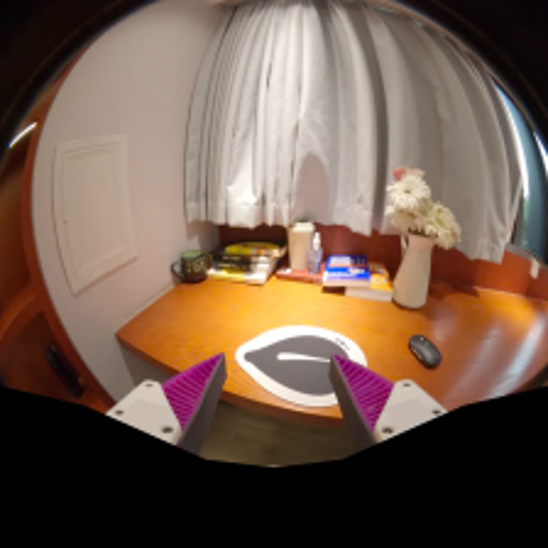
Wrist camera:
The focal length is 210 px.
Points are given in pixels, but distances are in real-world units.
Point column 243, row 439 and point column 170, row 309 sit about 81 centimetres from each other.
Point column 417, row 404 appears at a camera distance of 7 centimetres.
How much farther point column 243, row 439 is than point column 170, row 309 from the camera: 28 centimetres.
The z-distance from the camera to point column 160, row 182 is 55 centimetres.
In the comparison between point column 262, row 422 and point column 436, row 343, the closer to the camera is point column 436, row 343.
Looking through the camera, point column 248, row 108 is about 51 centimetres away.
